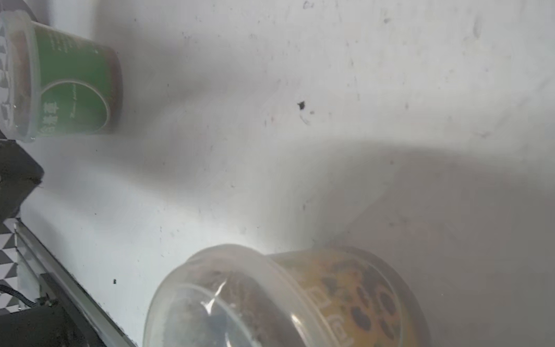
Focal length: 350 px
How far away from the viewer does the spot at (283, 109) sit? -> 14.6 centimetres
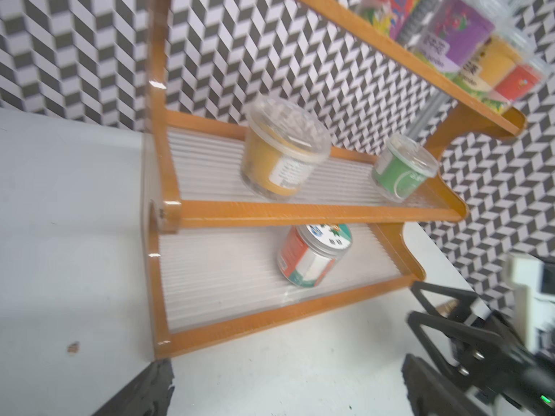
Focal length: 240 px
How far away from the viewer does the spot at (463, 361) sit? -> 23.6 centimetres
